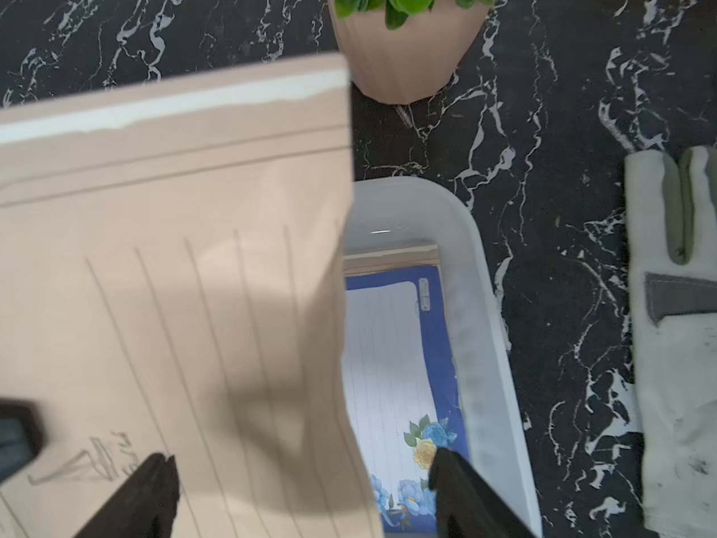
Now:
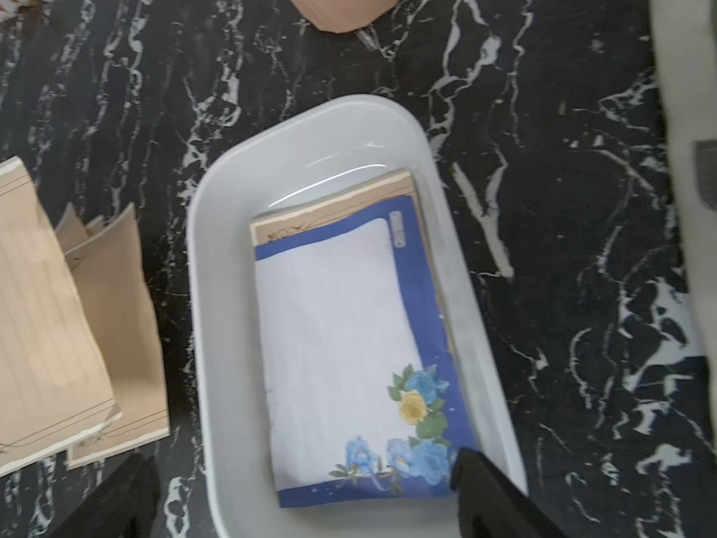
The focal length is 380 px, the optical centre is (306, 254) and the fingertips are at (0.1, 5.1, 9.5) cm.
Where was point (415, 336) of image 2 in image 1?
[433, 391]
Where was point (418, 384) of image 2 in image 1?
[432, 433]
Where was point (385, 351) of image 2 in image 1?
[404, 401]
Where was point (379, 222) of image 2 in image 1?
[408, 285]
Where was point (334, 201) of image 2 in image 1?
[366, 256]
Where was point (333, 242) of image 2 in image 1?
[364, 293]
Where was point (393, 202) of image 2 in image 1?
[421, 269]
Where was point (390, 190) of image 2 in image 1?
[419, 258]
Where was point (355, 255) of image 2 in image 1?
[383, 309]
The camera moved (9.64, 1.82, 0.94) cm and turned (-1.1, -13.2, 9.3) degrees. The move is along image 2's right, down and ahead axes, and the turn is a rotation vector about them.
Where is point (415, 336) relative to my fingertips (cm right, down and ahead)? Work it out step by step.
Same point in image 1: (433, 391)
Lens distortion: small
Corrected for the turn = (433, 391) rotated by (1.1, 13.2, -9.3) degrees = (562, 366)
Parallax in x = 562 - 415 = 147 px
Pixels from centre = 562 - 306 = 256 px
Depth = (focal length * move right - pixels from centre * move ahead) / parallax = (380 * 9.64 - 256 * 0.94) / 147 = (3663.2 - 240.64) / 147 = 3422.56 / 147 = 23.3 cm
Right of the camera ~ 6.7 cm
Down from the camera ~ 4.7 cm
From the fingertips = (right, down, depth) - fingertips = (6.7, 4.7, 23.3) - (0.1, 5.1, 9.5) = (6.6, -0.4, 13.8) cm
Would closing now pinch that exact spot? no
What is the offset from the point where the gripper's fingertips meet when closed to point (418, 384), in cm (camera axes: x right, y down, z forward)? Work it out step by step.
Same point in image 1: (432, 433)
Lens distortion: small
Corrected for the turn = (432, 433) rotated by (1.1, 13.2, -9.3) degrees = (569, 413)
Parallax in x = 569 - 418 = 151 px
Pixels from centre = 569 - 306 = 263 px
Depth = (focal length * move right - pixels from centre * move ahead) / parallax = (380 * 9.64 - 263 * 0.94) / 151 = (3663.2 - 247.22) / 151 = 3415.98 / 151 = 22.6 cm
Right of the camera ~ 6.7 cm
Down from the camera ~ 7.2 cm
From the fingertips = (right, down, depth) - fingertips = (6.7, 7.2, 22.6) - (0.1, 5.1, 9.5) = (6.6, 2.1, 13.1) cm
Would closing now pinch that exact spot? no
